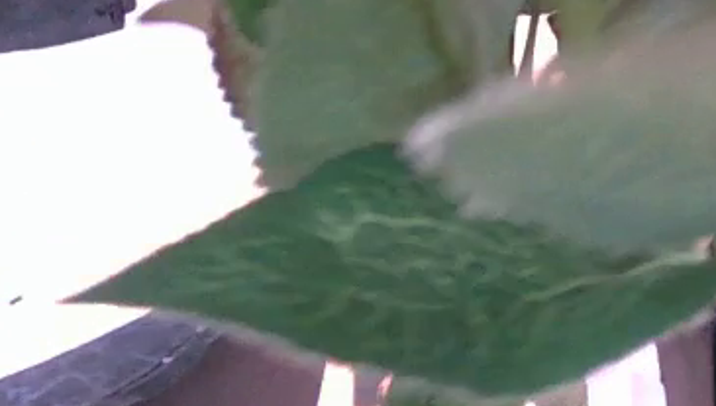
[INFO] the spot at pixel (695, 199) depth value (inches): 3.0
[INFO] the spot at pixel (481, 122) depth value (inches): 3.1
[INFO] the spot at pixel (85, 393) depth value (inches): 3.3
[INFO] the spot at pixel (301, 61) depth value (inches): 3.4
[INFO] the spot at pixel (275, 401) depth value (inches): 4.9
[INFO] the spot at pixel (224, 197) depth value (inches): 23.5
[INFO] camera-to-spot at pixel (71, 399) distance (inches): 3.2
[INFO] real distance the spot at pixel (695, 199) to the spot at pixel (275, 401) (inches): 2.8
